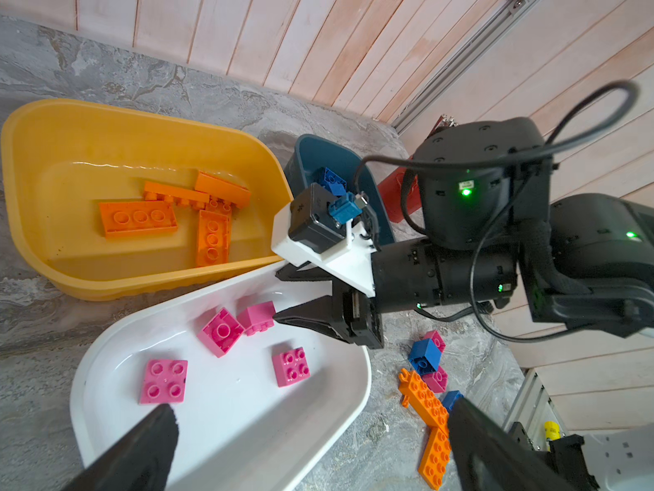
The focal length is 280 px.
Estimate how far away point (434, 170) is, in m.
0.166
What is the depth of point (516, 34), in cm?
64.4
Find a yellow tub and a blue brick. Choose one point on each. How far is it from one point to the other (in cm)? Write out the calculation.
Yellow tub: pixel (83, 152), depth ~ 27.3 cm
Blue brick: pixel (425, 353), depth ~ 43.0 cm
Gap across the image ~ 46.5 cm
Depth gap = 43.0 - 27.3 = 15.7 cm
Total distance = sqrt(gap across the image**2 + depth gap**2) = sqrt(46.5**2 + 15.7**2) = 49.1 cm
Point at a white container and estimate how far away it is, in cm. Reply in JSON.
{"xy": [257, 431], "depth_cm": 27.2}
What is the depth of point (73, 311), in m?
0.231
